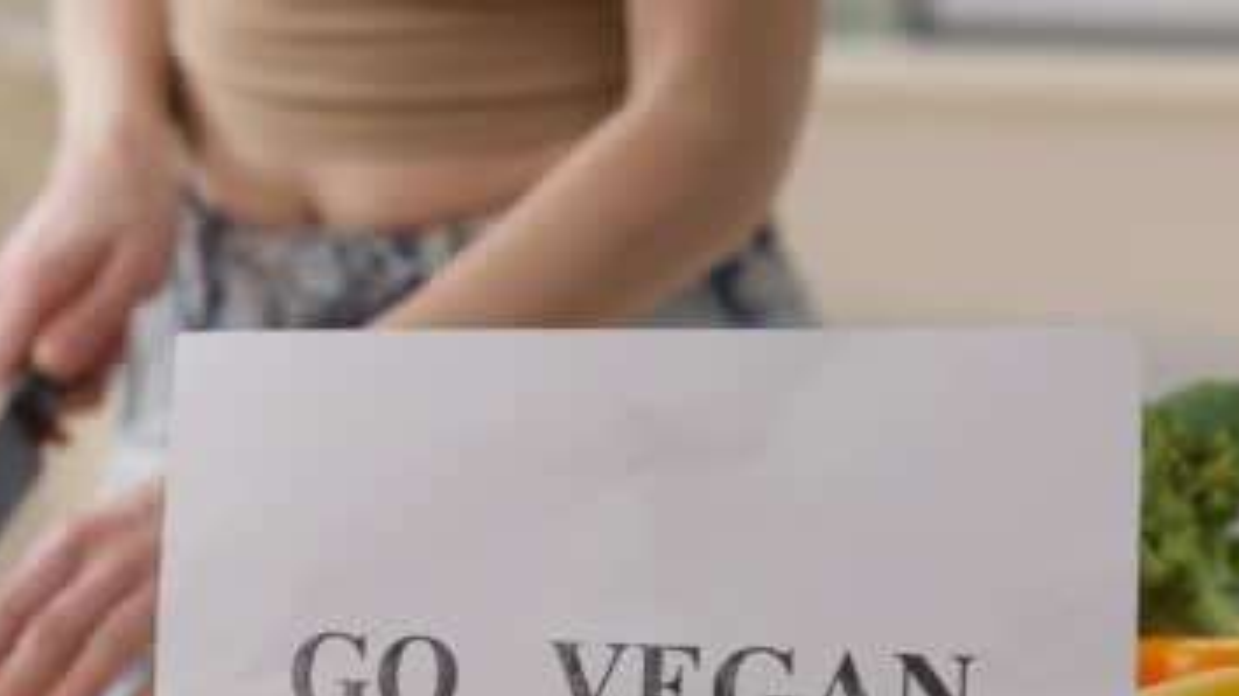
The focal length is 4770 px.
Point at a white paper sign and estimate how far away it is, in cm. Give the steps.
Pixel: (652, 634)
Opposite edges: (162, 627), (1128, 648)
Apparent size = √((1128 − 162)² + (648 − 627)²) = 966 px
Physical size ≈ 28.6 cm
Distance from the camera = focal length × physical size ÷ apparent size = 4770 × 28.6 ÷ 966 = 141.2 cm
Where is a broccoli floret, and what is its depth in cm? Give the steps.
Pixel: (1209, 512)
Opposite edges: (1219, 634), (1223, 382)
Apparent size = √((1223 − 1219)² + (634 − 382)²) = 252 px
Physical size ≈ 9.4 cm
Distance from the camera = focal length × physical size ÷ apparent size = 4770 × 9.4 ÷ 252 = 177.9 cm
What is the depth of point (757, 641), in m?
1.40
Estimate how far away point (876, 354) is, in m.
1.40
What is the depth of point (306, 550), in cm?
144.4
